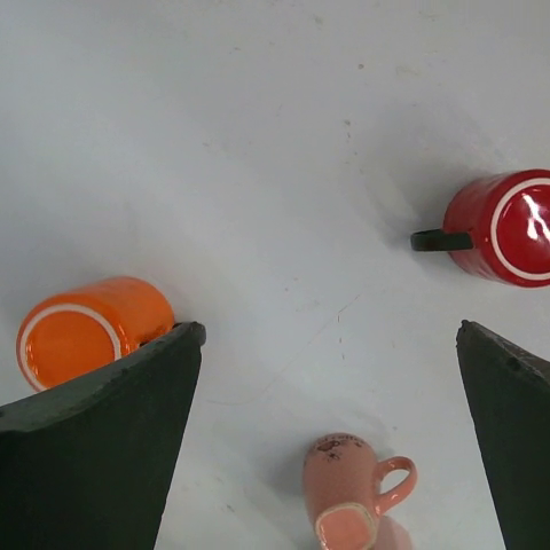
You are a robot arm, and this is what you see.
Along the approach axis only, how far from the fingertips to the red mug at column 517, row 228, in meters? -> 0.138 m forward.
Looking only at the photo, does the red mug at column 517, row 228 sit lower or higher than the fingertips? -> The red mug at column 517, row 228 is higher in the photo.
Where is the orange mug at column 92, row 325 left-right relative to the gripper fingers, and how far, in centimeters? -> It's 16.4 cm left.
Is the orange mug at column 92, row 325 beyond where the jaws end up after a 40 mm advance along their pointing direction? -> yes
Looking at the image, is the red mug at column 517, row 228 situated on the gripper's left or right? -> I'd say right.
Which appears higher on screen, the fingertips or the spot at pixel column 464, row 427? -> In the picture, the fingertips appear higher than the spot at pixel column 464, row 427.
